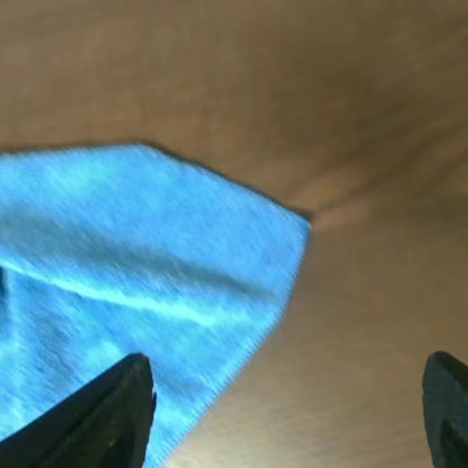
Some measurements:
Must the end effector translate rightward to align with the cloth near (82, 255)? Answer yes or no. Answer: No
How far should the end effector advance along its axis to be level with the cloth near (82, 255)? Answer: Counting only the direction the gripper points, the cloth near (82, 255) is ahead of the jaw tips by 16 cm.
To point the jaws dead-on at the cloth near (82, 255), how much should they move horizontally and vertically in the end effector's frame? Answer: Aligning the claw with the cloth near (82, 255) in the end effector's frame takes 13 cm to the left and 5 cm down.
